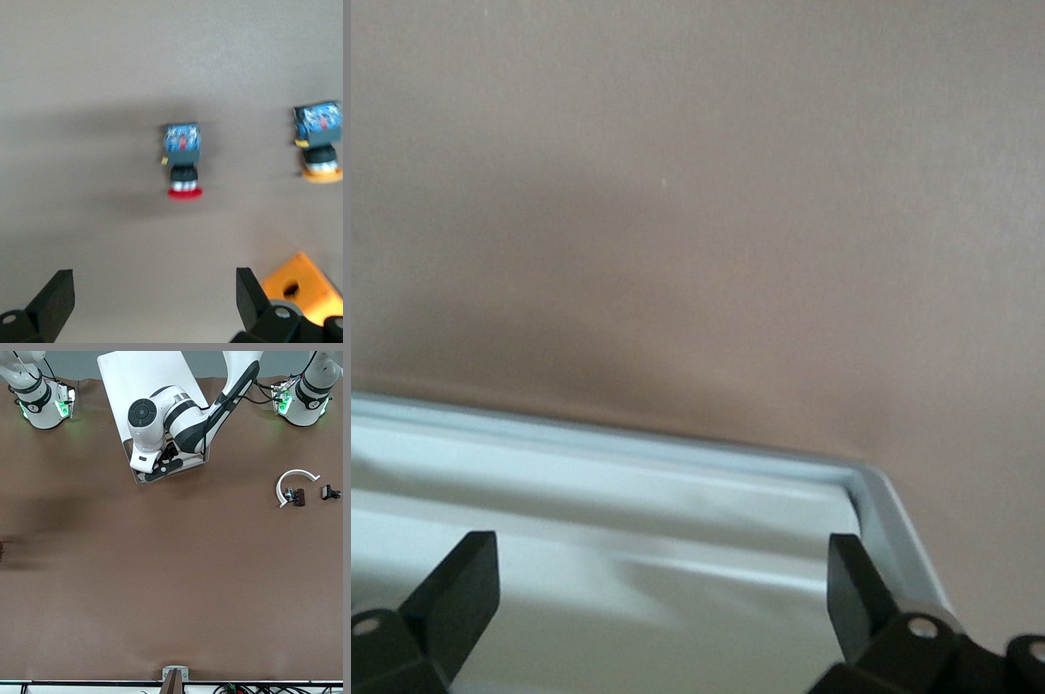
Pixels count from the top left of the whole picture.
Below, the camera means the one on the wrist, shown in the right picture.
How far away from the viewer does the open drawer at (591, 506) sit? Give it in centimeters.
25.2
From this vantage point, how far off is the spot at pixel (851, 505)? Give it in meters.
0.240
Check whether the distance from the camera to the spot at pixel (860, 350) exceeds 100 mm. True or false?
true
